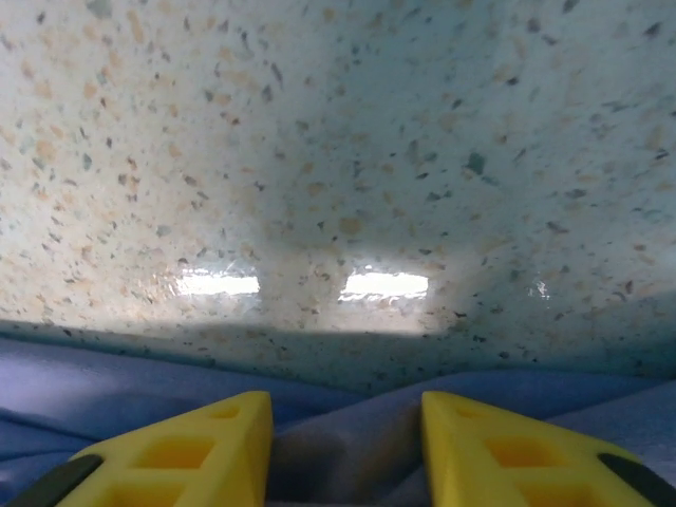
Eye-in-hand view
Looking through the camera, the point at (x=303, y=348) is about 10.4 cm away.
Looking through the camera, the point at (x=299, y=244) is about 8.9 cm away.
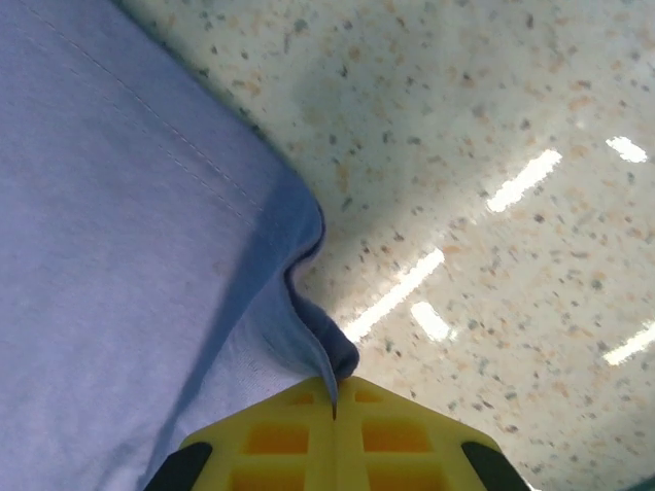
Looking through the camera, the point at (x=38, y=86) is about 10.7 cm away.
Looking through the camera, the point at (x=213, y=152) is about 11.0 cm away.
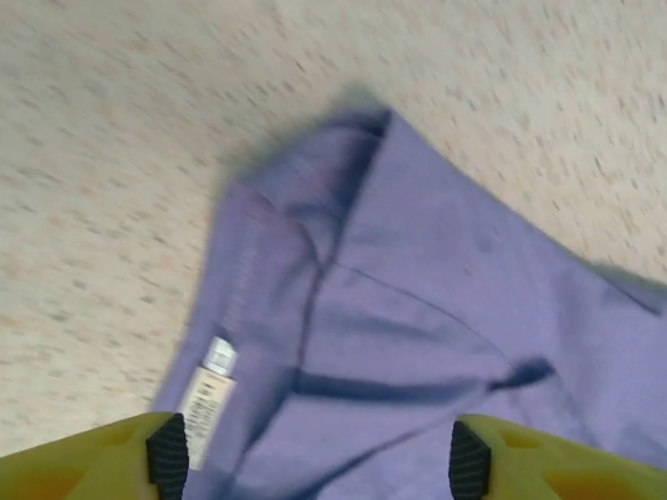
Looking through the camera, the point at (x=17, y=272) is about 19.8 cm away.
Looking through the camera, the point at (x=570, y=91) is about 27.5 cm away.
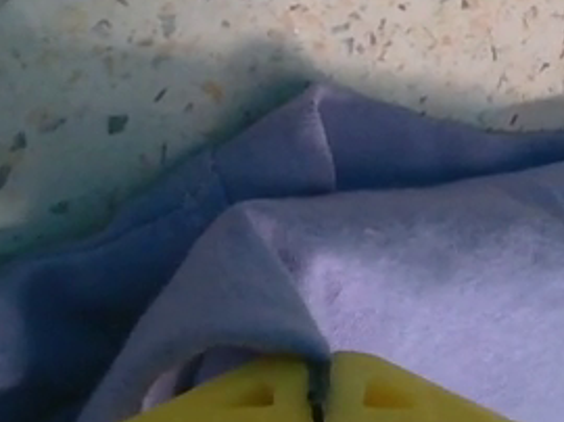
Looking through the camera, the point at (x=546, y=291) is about 14.8 cm away.
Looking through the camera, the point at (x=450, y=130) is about 14.7 cm away.
